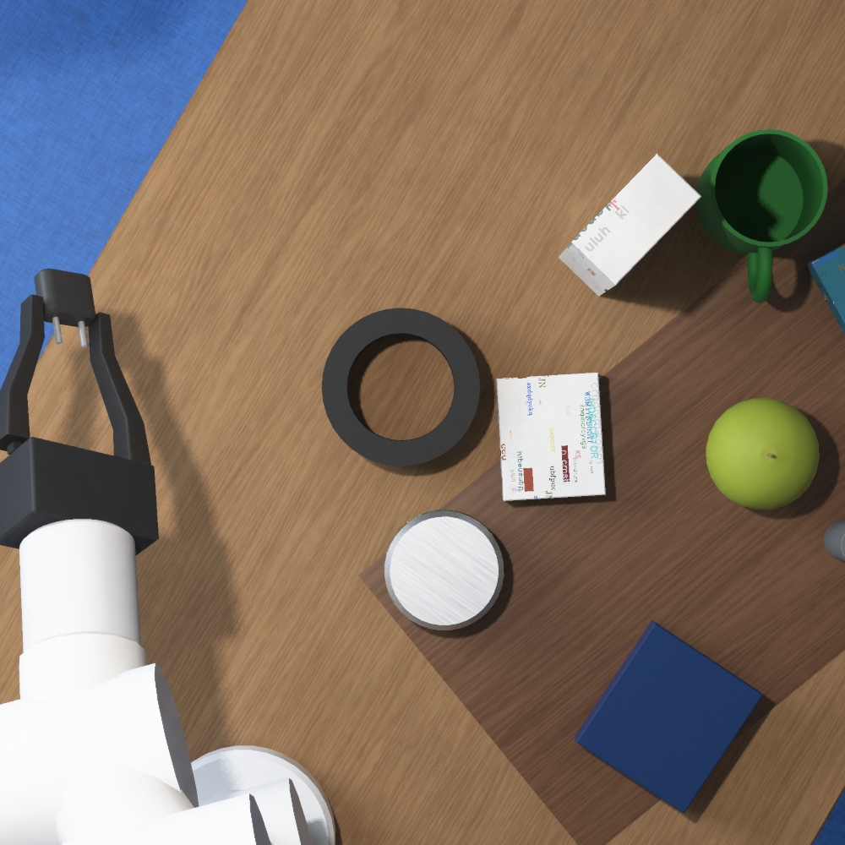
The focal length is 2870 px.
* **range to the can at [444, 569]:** 6.7 ft
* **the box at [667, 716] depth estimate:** 6.7 ft
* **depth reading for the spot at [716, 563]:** 6.8 ft
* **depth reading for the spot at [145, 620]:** 6.8 ft
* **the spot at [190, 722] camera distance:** 6.8 ft
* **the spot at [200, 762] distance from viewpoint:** 6.7 ft
